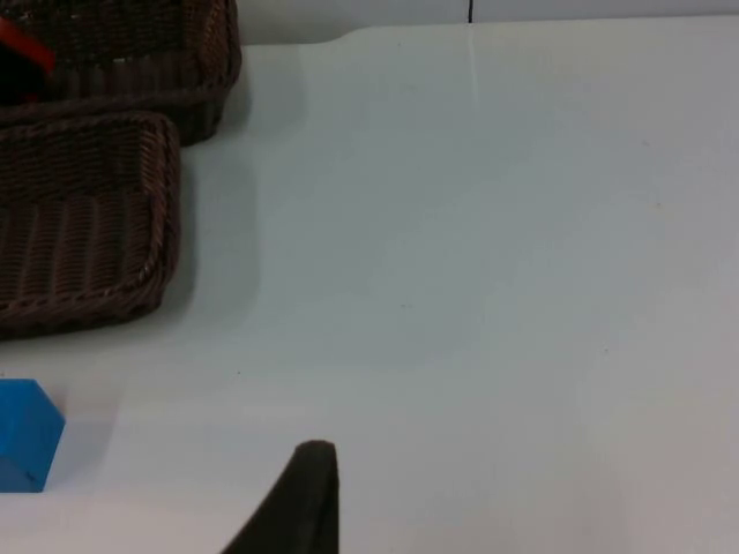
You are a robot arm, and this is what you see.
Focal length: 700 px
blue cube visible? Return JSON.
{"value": true}
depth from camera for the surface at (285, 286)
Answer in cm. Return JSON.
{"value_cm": 50.9}
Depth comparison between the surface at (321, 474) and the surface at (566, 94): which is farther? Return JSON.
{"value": "surface at (566, 94)"}
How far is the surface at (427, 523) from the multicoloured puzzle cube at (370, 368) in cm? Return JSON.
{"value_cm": null}
